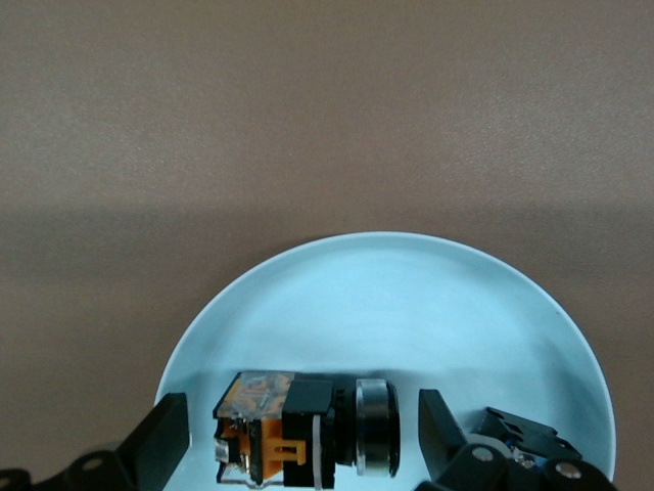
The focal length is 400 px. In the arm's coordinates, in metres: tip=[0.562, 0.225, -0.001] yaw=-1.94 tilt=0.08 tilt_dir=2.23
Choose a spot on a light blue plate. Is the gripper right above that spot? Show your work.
Light blue plate: at (419, 311)
Where the gripper would land: (305, 399)
Error right in the picture ≈ 0.048 m
Error up in the picture ≈ 0.035 m
Picture right, in the arm's axes = (cos(yaw), sin(yaw)) = (cos(-1.94), sin(-1.94)) = (-0.361, -0.933)
Picture up, in the arm's axes = (-sin(yaw), cos(yaw)) = (0.933, -0.361)
Move = error right × picture right + error up × picture up = 0.048 × (-0.361, -0.933) + 0.035 × (0.933, -0.361) = (0.015, -0.057) m
Goal = tip + move = (0.562, 0.225) + (0.015, -0.057) = (0.577, 0.168) m
Length of the move = √(0.015² + (-0.057)²) = 0.059 m
Lined up (within 0.02 m)? 0.059 ≥ 0.02, so no
